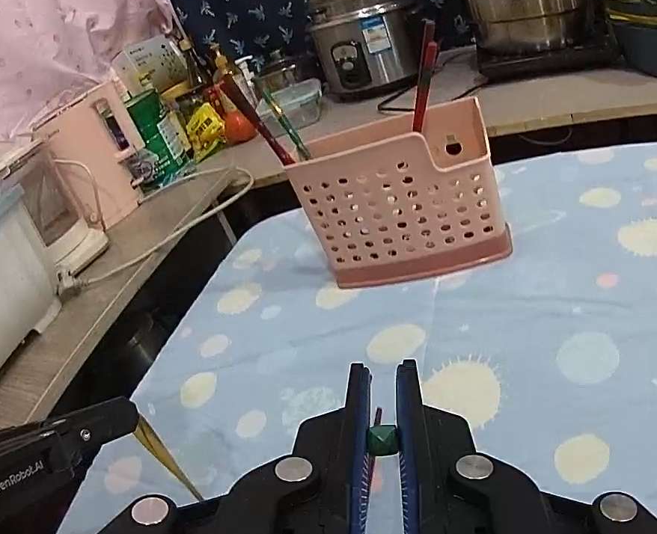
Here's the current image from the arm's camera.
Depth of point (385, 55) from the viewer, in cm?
88.6 centimetres

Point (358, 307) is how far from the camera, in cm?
45.1 centimetres

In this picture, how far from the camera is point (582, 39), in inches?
27.5 inches

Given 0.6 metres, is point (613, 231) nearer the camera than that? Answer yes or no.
yes

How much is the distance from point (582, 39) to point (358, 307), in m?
0.688 metres

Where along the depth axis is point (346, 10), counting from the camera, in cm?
85.5 centimetres

